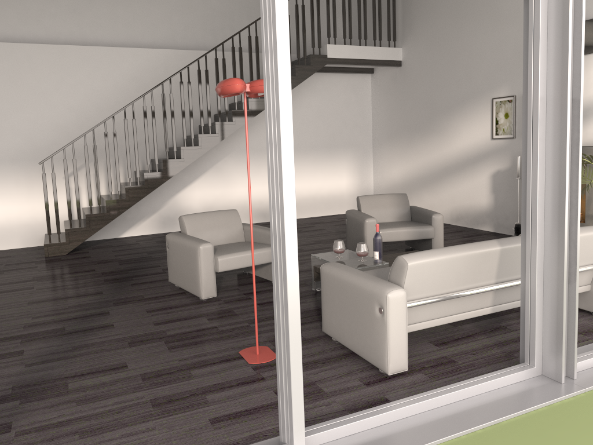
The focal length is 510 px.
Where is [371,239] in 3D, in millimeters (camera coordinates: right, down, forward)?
(837, 412, 5729)

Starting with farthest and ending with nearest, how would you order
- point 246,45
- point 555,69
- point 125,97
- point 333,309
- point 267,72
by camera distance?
1. point 246,45
2. point 125,97
3. point 333,309
4. point 555,69
5. point 267,72

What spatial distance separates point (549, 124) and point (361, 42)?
26.1ft

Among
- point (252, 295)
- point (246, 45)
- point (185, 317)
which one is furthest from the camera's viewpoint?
point (246, 45)

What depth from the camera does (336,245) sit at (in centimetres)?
461

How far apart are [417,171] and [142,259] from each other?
16.1 feet

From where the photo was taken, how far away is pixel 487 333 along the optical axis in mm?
3639

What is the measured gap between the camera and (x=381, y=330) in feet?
9.80

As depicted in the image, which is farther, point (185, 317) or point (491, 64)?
point (491, 64)

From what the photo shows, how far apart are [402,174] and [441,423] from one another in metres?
7.17

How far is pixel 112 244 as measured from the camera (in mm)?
7715

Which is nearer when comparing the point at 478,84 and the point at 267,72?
the point at 267,72

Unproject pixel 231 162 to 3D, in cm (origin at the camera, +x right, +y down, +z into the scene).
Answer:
(-114, -70, 897)

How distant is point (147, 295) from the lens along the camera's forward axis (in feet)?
16.1

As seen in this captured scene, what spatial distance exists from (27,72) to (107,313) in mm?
4814

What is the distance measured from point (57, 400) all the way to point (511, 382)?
100 inches

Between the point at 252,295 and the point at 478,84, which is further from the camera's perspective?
the point at 478,84

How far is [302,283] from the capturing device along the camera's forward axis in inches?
202

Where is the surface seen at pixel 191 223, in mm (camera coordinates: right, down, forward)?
(-1065, 210, 5200)

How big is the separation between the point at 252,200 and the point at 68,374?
20.0 feet

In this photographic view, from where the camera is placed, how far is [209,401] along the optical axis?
282cm

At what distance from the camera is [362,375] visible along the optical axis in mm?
3066

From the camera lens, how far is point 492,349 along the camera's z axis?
11.0 ft
